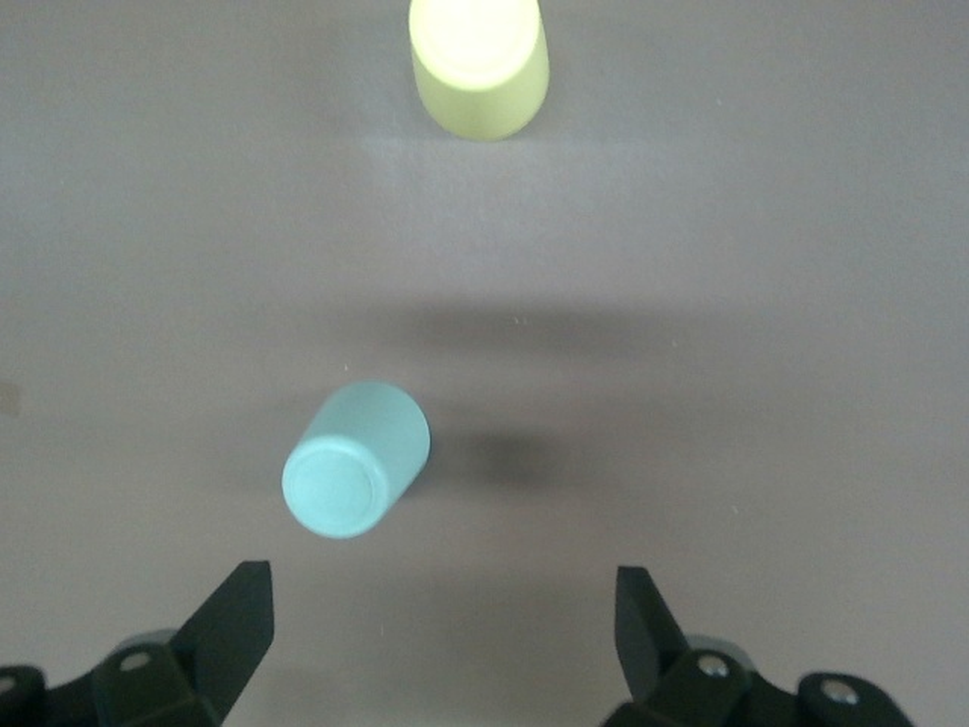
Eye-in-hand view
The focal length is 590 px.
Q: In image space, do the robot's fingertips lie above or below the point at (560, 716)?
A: above
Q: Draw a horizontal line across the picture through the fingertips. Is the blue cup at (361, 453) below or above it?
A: above
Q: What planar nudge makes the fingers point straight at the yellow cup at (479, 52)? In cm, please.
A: 0.8 to the right and 18.3 up
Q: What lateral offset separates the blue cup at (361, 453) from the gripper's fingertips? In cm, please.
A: 5.2 to the left
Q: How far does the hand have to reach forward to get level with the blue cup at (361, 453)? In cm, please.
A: 13.3
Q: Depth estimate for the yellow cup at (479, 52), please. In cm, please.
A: 24.9
